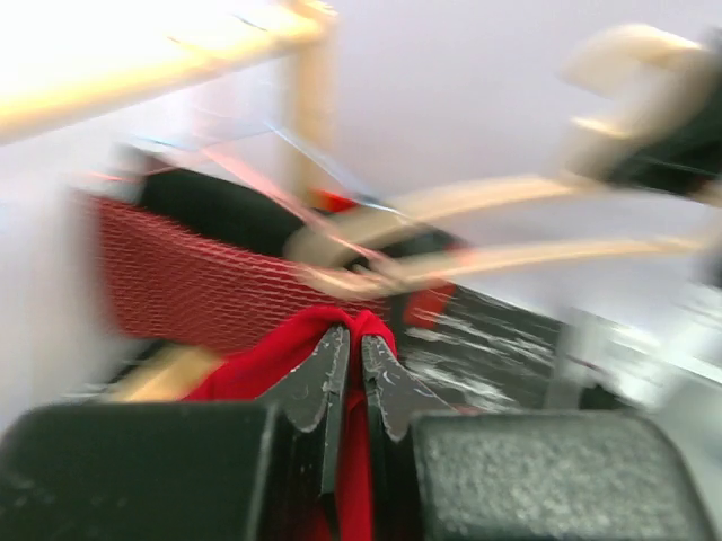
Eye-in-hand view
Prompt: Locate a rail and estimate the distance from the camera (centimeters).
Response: <137, 68>, 34.4 cm

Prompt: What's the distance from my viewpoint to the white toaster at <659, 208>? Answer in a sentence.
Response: This image doesn't seem to have a white toaster in it.

